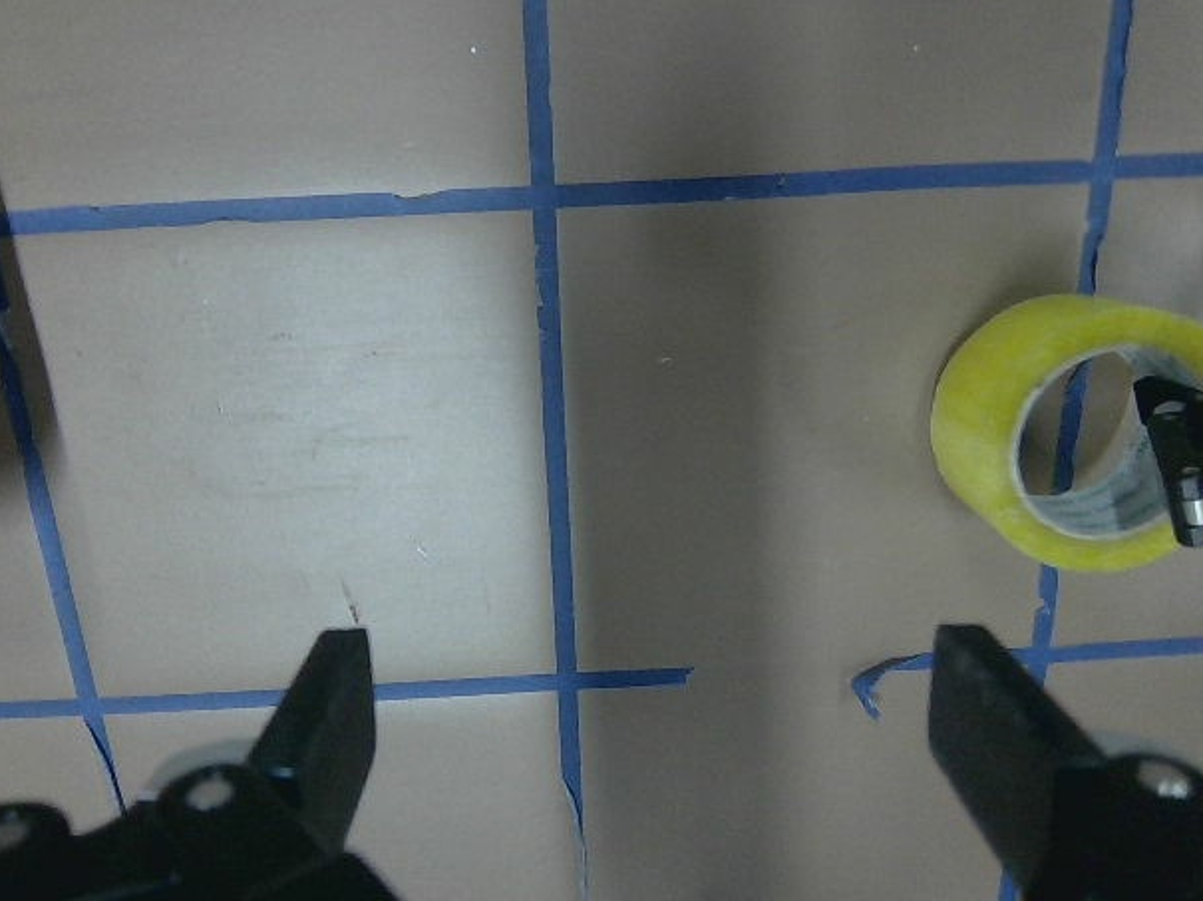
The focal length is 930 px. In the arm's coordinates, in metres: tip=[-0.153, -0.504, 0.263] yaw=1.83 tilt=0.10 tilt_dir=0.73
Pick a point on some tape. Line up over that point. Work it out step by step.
Tape: pixel (1108, 524)
Going straight down, the gripper lands at: (595, 338)
Error right in the picture ≈ 0.219 m
Error up in the picture ≈ -0.079 m
Picture right, in the arm's axes = (cos(yaw), sin(yaw)) = (cos(1.83), sin(1.83)) = (-0.256, 0.967)
Picture up, in the arm's axes = (-sin(yaw), cos(yaw)) = (-0.967, -0.256)
Move = error right × picture right + error up × picture up = 0.219 × (-0.256, 0.967) + (-0.079) × (-0.967, -0.256) = (0.020, 0.232) m
New position = tip + move = (-0.153, -0.504) + (0.020, 0.232) = (-0.133, -0.272) m
Distance to move = √(0.020² + 0.232²) = 0.233 m
Lined up before moving (within 0.02 m)? 0.233 ≥ 0.02, so no
